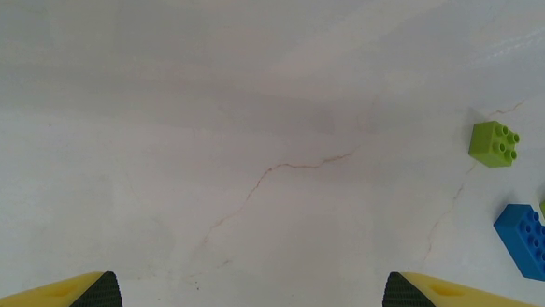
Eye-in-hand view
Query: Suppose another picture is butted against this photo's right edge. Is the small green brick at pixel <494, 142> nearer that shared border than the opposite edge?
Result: yes
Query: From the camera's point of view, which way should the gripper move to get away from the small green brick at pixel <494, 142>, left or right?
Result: left
